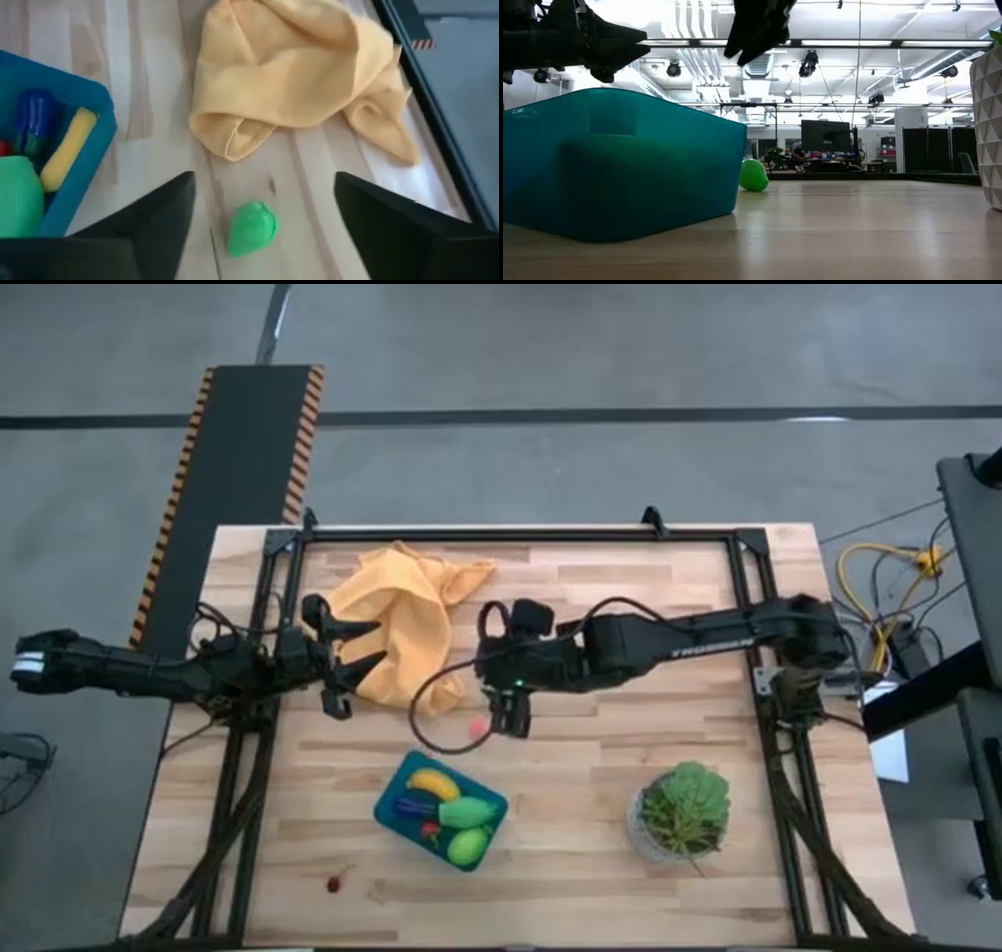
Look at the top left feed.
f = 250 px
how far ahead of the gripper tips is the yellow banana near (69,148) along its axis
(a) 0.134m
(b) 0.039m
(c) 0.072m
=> (a)
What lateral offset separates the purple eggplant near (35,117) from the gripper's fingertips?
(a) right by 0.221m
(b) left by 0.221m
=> (b)
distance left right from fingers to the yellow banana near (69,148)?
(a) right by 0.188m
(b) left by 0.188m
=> (b)
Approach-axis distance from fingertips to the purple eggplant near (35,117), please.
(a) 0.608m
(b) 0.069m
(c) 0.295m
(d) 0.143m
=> (d)
